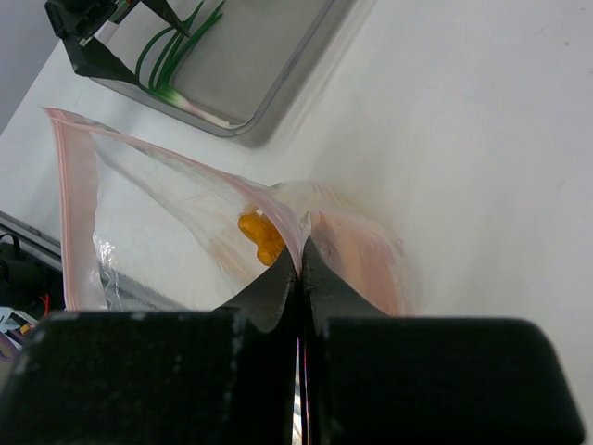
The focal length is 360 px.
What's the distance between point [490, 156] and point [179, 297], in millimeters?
Approximately 425 millimeters.
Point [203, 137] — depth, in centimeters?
Approximately 52.5 centimeters.
